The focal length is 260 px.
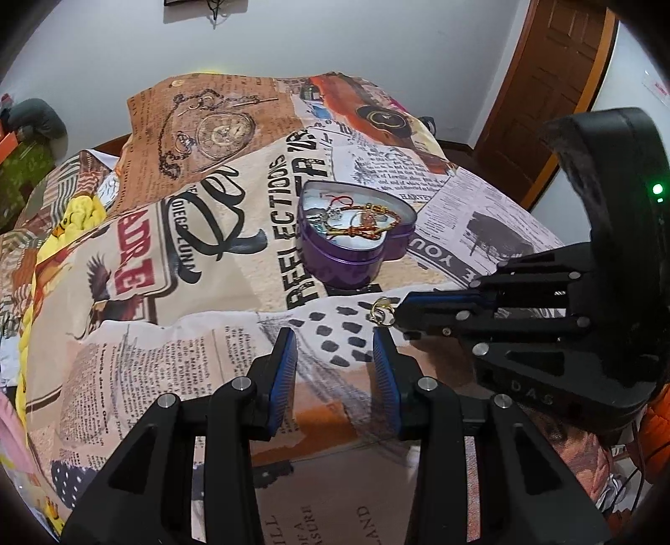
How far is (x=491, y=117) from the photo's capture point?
5.073 feet

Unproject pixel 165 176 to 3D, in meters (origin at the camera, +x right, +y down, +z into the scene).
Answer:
(-0.323, -0.178, 0.386)

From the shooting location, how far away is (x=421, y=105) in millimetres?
1484

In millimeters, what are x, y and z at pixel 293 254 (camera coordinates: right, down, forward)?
(-34, -13, 205)

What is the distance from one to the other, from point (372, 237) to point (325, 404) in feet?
0.361

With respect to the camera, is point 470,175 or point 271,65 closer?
point 470,175

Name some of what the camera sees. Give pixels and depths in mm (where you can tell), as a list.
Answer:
- ring [382,311]
- brown wooden door [557,76]
- purple heart-shaped tin [356,252]: 159 mm

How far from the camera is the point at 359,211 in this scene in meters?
0.211

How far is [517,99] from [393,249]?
211.6 cm

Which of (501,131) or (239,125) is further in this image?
(501,131)

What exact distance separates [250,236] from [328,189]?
3.23 inches

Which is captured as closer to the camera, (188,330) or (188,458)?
(188,458)

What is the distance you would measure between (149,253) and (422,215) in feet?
0.889

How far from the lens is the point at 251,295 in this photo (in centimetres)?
17.5

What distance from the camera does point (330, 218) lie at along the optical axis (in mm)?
200

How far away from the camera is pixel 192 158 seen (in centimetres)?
40.1

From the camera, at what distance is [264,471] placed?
0.096 metres

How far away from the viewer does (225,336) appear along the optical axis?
137 mm
